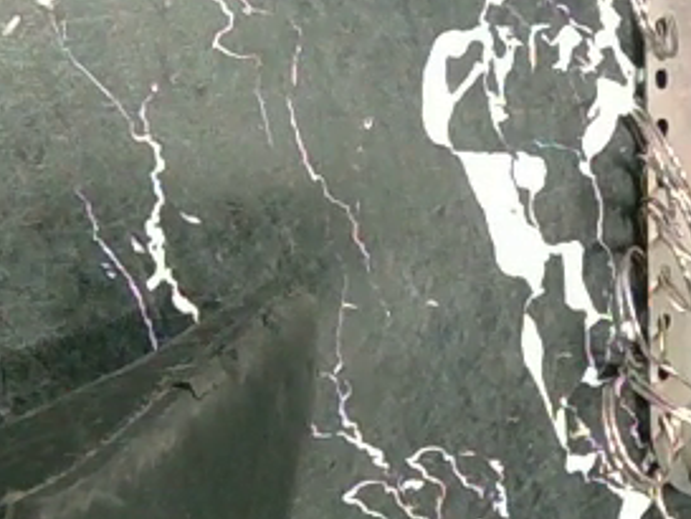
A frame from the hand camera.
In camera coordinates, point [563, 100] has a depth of 20.3cm.
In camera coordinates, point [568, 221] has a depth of 20.6cm.
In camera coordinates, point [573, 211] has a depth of 20.7cm.
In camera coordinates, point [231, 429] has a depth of 12.0cm.
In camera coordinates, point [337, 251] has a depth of 18.1cm.
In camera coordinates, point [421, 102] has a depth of 18.6cm.
